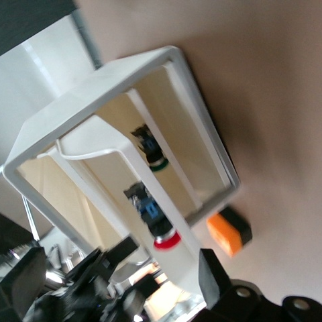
Operator: In gripper terms, how much left/right and up/down until the tool tip points at the drawer at pixel 188,76 in inches? No need to be exact. Reply in plain English.
Robot: Needs 3 inches to the right and 7 inches up to point at the drawer at pixel 188,76.
Operator: Does the TCP fall short of the drawer at pixel 188,76 after 11 inches along its heading? Reply YES or NO.
Robot: NO
Operator: how far ahead along the gripper direction is the button at pixel 164,238
Use inches. No need to be exact. Tell me briefly.
Robot: Approx. 5 inches.
Operator: Which side would I find the button at pixel 164,238 on relative to my fingers, left or right? Tell me briefly.
Robot: Right, no doubt.
